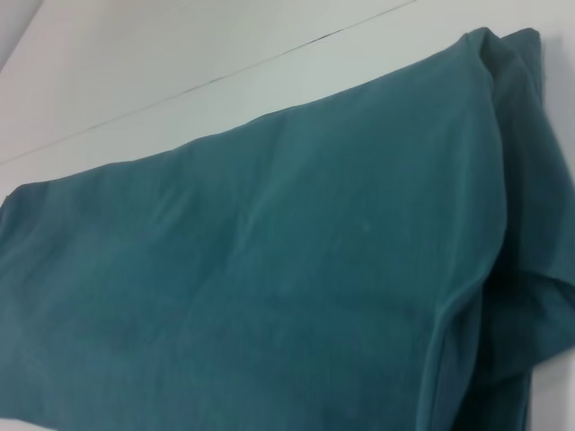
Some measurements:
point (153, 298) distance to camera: 0.363 meters
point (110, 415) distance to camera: 0.326 meters
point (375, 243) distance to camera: 0.278 meters
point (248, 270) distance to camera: 0.324 meters
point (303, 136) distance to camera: 0.361 meters
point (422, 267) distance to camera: 0.255 meters
